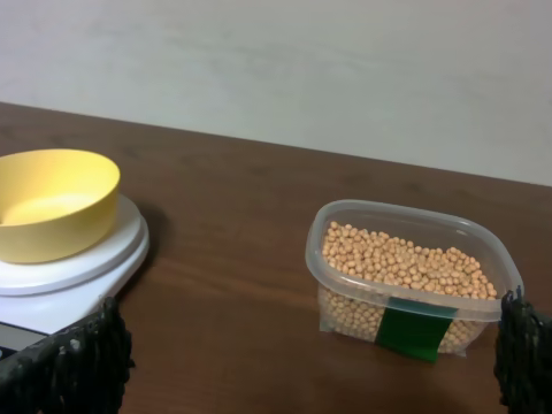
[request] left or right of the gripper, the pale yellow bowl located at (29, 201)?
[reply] left
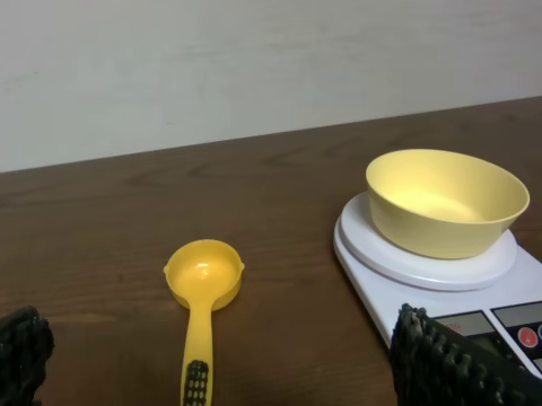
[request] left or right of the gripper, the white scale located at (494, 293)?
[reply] right
